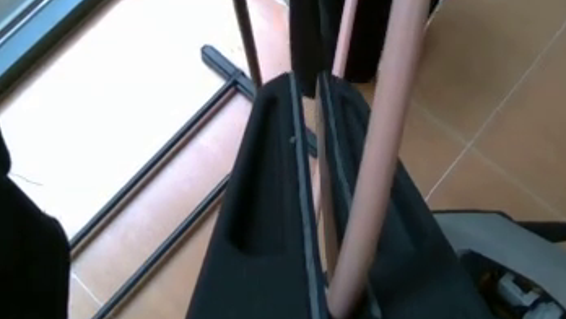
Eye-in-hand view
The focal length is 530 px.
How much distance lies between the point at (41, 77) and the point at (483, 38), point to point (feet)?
4.0
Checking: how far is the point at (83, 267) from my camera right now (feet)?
4.3
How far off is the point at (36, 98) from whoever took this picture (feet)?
4.6
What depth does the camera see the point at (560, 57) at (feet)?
4.5
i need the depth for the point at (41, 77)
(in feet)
4.7
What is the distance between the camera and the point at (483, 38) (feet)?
4.7
